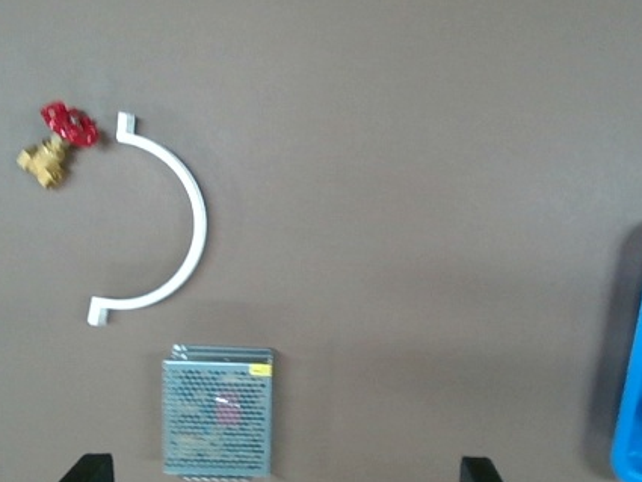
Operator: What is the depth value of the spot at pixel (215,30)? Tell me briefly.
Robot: From the lens, the spot at pixel (215,30) is about 552 mm away.
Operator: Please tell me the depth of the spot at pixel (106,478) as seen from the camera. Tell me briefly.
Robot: The spot at pixel (106,478) appears at a camera distance of 143 mm.
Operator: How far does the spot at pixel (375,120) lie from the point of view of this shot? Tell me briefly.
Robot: In camera coordinates, the spot at pixel (375,120) has a depth of 558 mm.
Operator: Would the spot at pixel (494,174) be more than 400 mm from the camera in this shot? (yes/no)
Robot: yes
